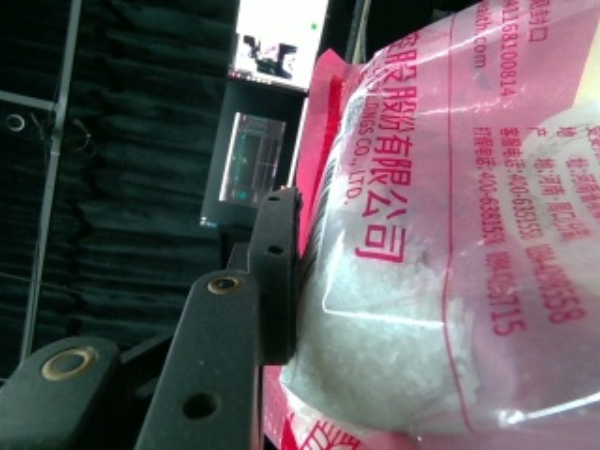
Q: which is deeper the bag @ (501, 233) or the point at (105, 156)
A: The point at (105, 156)
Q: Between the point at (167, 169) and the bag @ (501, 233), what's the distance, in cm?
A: 229 centimetres
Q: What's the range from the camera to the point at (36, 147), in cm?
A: 228 centimetres
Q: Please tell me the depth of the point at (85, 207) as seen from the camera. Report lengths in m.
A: 2.30 metres
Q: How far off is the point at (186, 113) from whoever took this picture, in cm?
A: 219 centimetres
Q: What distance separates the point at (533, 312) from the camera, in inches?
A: 3 inches
